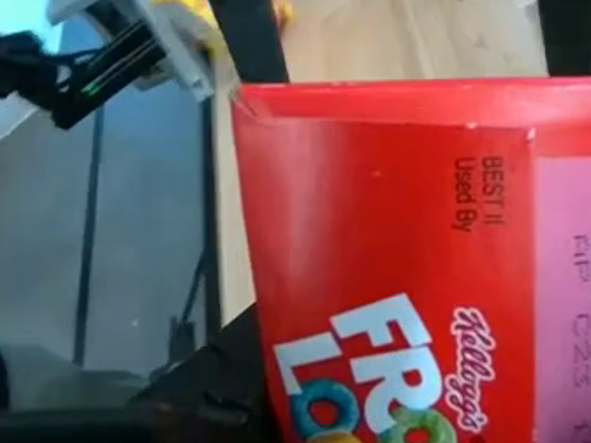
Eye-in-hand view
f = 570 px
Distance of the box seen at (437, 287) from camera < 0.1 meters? yes
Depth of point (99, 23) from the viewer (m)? 1.212
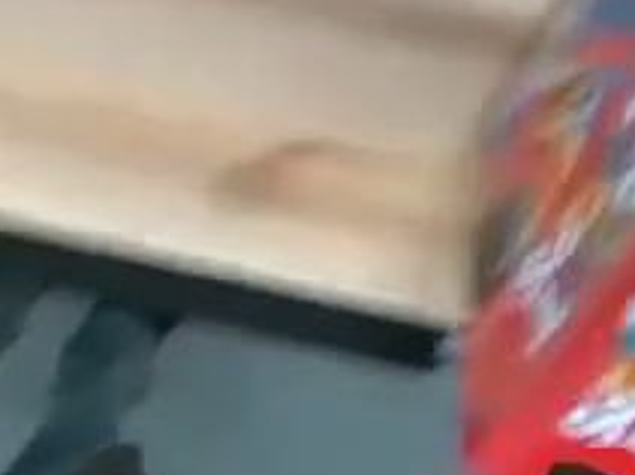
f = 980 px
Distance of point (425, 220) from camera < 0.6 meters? yes
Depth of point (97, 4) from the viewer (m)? 0.254
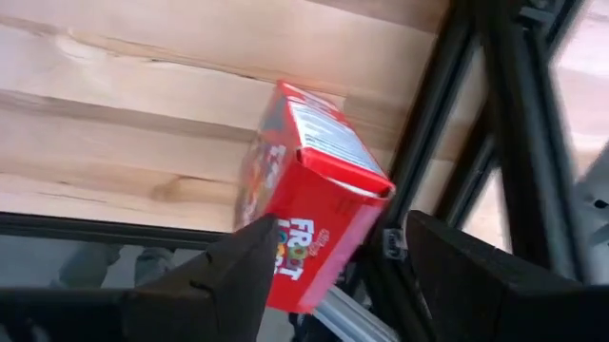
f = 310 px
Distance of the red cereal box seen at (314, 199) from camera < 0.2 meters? yes
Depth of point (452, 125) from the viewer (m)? 0.237
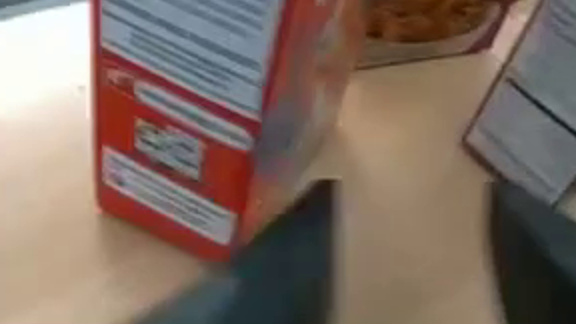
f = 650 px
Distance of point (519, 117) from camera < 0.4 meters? yes
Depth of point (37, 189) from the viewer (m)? 0.189
